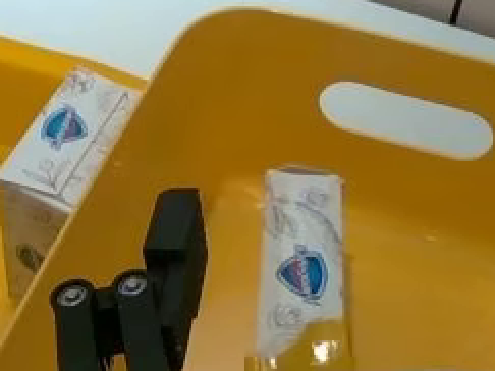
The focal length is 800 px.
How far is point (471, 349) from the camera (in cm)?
37.0
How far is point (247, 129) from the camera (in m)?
0.379
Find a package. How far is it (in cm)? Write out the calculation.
Location: (45, 178)
Edges: (2, 246), (105, 78)
Apparent size = sqrt((105 - 2)^2 + (246 - 78)^2) = 197 px
True size ≈ 7.7 cm
Distance from the camera = focal length * true size / apparent size = 800 * 7.7 / 197 = 31.3 cm
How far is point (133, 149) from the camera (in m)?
0.295
